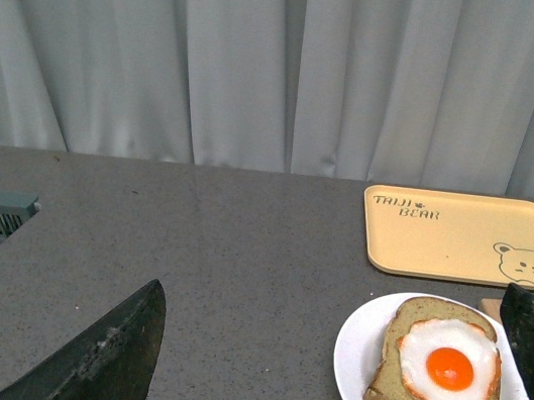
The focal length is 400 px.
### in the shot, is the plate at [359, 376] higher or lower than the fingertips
Lower.

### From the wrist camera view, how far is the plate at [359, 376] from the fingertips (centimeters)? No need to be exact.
30 centimetres.

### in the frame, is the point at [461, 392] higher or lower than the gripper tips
Lower.

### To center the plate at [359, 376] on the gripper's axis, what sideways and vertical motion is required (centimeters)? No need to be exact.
Right by 5 centimetres and down by 24 centimetres.

